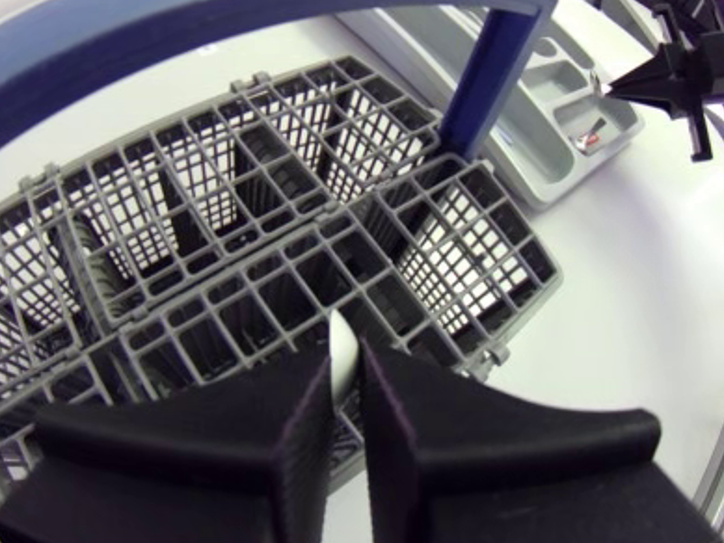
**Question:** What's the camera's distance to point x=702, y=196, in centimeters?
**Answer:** 44.9 centimeters

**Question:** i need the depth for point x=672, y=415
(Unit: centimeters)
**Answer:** 28.6 centimeters

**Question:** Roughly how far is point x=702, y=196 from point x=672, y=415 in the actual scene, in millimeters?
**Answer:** 351 millimeters

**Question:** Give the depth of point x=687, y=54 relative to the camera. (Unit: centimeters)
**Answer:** 27.3 centimeters

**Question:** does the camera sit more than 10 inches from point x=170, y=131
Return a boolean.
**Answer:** False

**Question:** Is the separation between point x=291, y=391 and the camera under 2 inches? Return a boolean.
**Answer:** False

